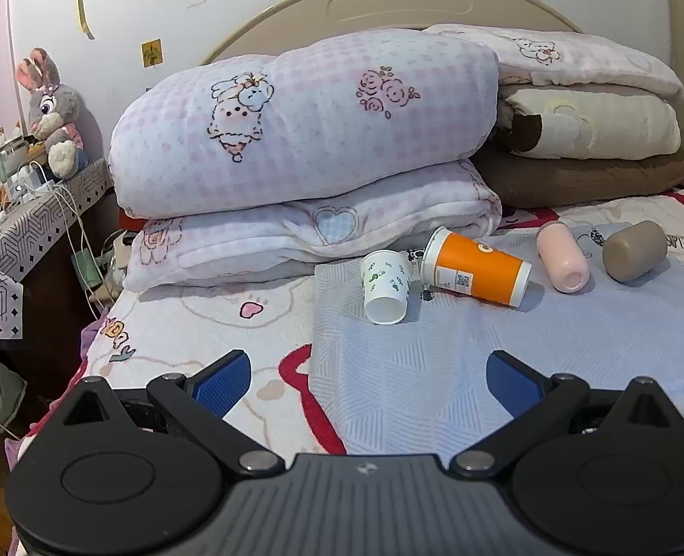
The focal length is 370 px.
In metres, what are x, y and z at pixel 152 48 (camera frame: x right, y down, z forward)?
(-0.637, -0.742, 0.920)

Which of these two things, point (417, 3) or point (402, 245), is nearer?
point (402, 245)

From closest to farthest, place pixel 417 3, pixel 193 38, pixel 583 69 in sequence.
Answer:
pixel 583 69 → pixel 417 3 → pixel 193 38

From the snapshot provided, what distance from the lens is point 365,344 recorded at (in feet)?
1.48

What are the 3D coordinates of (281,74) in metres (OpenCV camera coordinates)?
(-0.093, -0.296, 0.478)

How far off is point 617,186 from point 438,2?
682mm

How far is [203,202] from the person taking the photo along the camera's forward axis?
52.1 cm

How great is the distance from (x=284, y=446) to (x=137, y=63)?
123.7cm

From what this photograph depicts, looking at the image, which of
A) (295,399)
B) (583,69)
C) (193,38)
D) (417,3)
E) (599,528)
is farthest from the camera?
(193,38)

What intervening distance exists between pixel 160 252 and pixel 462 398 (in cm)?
49.0

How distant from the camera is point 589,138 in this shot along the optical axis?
0.57m

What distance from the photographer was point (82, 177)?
39.21 inches

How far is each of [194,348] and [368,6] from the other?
93.5 centimetres

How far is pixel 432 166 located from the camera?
0.57 meters

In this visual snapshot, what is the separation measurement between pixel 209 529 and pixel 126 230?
47.30 inches

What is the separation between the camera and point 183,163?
1.567 feet

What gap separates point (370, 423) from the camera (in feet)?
1.16

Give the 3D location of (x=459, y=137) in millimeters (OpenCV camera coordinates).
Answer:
(176, -212, 510)

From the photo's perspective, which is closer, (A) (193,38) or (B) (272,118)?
(B) (272,118)

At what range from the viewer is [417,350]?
42.8 centimetres

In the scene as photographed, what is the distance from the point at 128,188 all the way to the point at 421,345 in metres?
0.48

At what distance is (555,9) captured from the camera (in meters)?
0.79

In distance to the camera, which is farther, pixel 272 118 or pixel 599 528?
pixel 272 118
